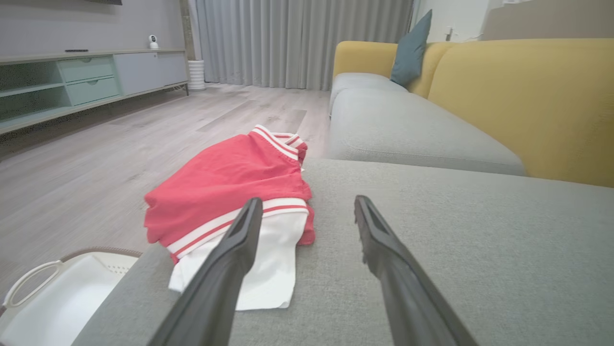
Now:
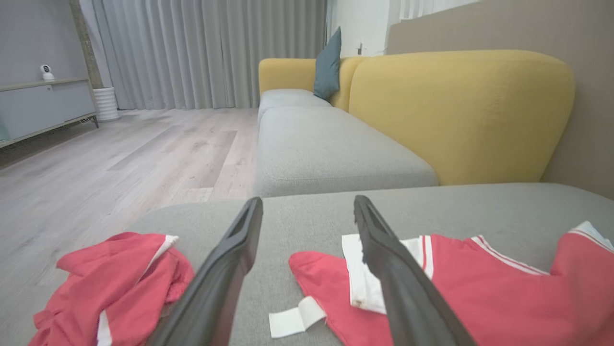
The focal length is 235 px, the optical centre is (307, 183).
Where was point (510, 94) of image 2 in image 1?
out of view
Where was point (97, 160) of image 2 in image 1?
[187, 121]
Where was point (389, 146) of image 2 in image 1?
[474, 134]
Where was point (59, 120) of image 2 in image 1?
[160, 85]
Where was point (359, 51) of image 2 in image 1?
[447, 36]
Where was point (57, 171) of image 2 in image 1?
[157, 126]
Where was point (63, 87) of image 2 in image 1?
[165, 56]
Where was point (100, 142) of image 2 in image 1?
[190, 107]
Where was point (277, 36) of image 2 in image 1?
[358, 19]
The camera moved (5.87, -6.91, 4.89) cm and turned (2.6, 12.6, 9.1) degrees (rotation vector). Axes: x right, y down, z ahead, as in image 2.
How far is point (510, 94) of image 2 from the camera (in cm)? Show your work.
Same point in image 1: out of view, so can't triangulate
Estimated depth ≈ 58.3 cm
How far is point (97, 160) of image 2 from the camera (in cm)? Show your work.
Same point in image 1: (187, 121)
Lens distortion: too large to triangulate
Estimated depth ≈ 162.0 cm
